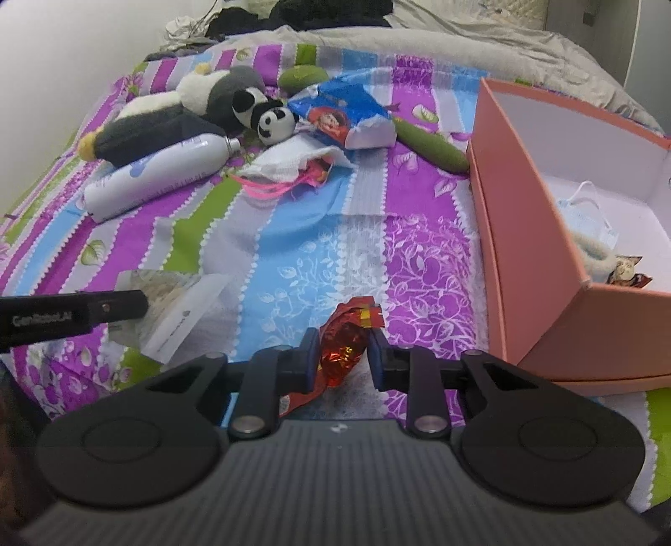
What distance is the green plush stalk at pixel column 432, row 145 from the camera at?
14.3 inches
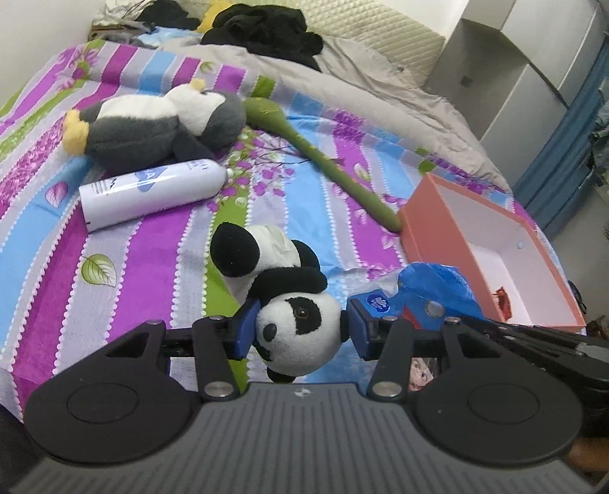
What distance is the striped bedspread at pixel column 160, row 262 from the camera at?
11.8 inches
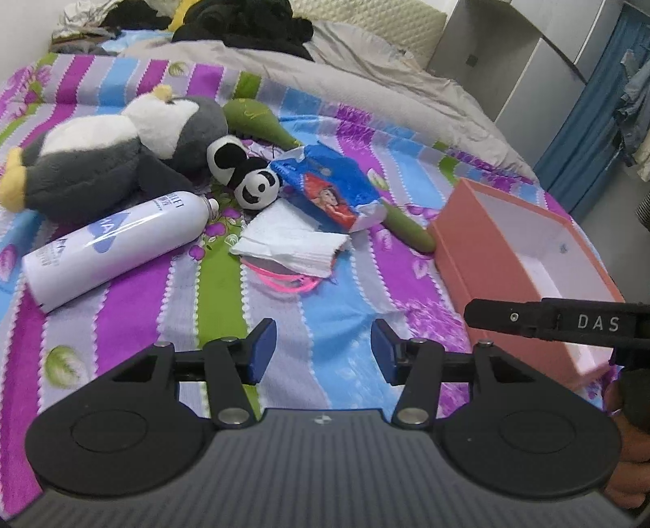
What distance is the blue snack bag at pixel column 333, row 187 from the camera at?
15.2 inches
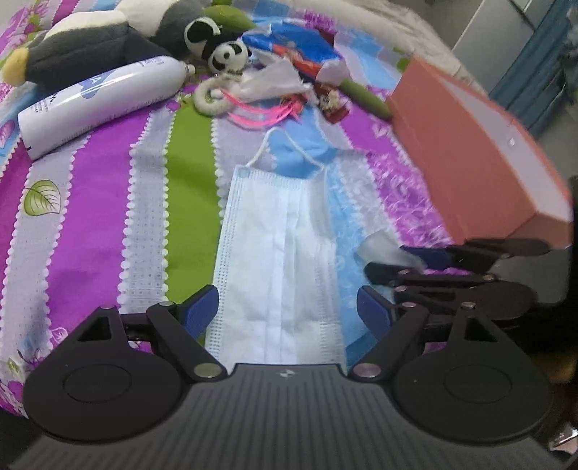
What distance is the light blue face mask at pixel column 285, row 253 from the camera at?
8.5 inches
